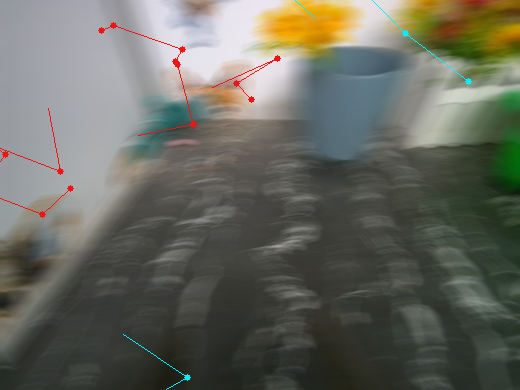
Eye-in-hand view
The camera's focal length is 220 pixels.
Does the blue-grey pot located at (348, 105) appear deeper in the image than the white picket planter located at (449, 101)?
no
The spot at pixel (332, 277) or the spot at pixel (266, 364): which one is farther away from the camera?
the spot at pixel (332, 277)
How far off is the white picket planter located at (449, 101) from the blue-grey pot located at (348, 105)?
16.5 centimeters
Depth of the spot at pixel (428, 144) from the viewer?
35.9 centimeters
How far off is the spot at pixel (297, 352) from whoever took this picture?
17.7 centimeters
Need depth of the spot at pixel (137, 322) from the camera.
19.5 centimeters
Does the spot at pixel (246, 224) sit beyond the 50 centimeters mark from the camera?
no
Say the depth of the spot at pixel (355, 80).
24.6 centimeters
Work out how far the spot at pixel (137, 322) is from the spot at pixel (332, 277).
18.5 centimeters
